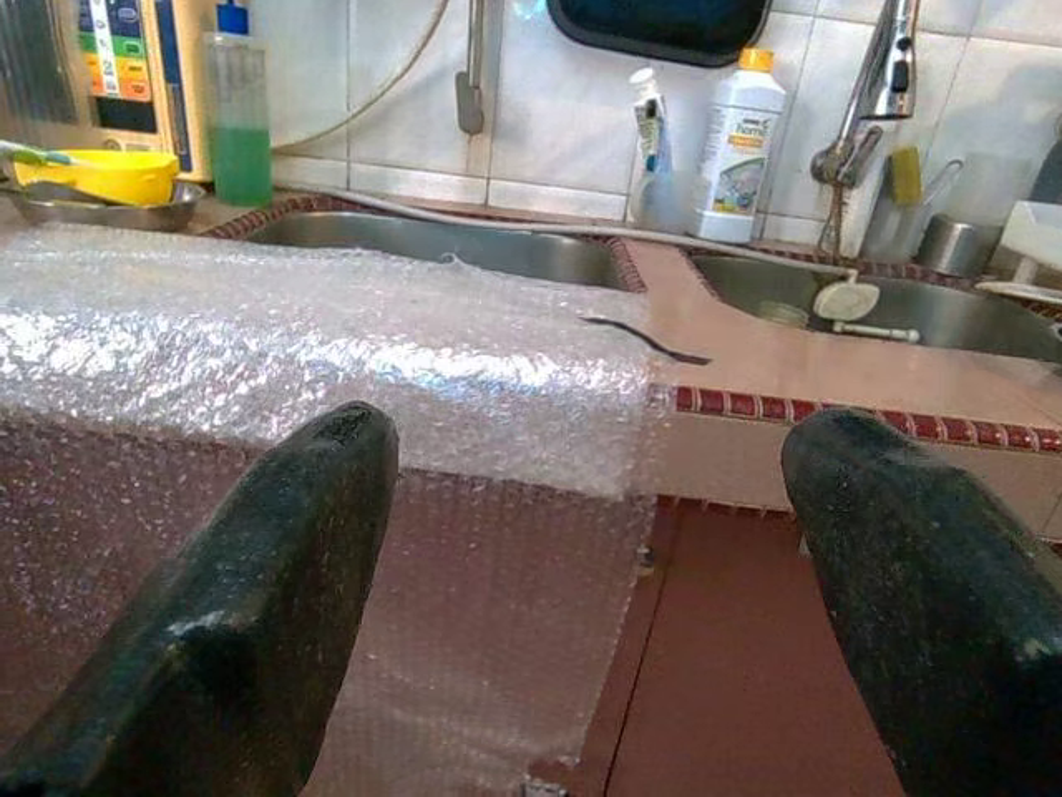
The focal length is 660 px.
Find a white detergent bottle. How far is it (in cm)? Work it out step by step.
Location: (750, 98)
Edge pixels: (708, 137), (769, 152)
Size in the image = √((769 − 708)² + (152 − 137)²) = 63 px
True size ≈ 7.8 cm
Depth = focal length × true size / size in the image = 660 × 7.8 / 63 = 81.7 cm
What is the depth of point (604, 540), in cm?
42.1
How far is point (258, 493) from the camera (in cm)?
6.9
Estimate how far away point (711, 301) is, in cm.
61.6
